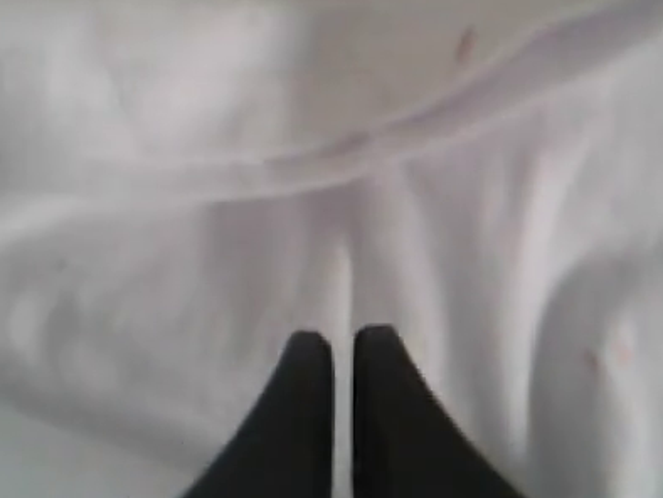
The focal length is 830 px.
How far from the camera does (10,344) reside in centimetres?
18.8

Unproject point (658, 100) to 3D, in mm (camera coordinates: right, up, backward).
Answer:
(79, 36, -197)

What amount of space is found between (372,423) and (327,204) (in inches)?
4.20

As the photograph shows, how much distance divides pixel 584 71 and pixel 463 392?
0.082 meters

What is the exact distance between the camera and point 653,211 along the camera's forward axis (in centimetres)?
19.2

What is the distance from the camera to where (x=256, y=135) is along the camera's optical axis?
0.638ft

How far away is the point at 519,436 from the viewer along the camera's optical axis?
0.184 metres

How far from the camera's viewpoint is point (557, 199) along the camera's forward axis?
0.193 metres

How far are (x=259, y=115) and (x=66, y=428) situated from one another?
0.082m

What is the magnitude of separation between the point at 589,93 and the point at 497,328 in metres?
0.062

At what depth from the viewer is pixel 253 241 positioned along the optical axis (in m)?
0.194

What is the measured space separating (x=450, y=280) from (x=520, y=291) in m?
0.016

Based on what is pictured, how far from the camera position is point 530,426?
18.5cm

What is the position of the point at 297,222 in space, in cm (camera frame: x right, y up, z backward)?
(-0.8, 0.6, -19.4)

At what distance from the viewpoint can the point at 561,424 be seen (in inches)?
7.22

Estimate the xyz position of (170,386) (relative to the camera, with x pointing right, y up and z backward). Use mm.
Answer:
(-35, -30, -187)

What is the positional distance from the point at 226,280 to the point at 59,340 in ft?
0.126

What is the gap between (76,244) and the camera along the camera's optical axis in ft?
0.636
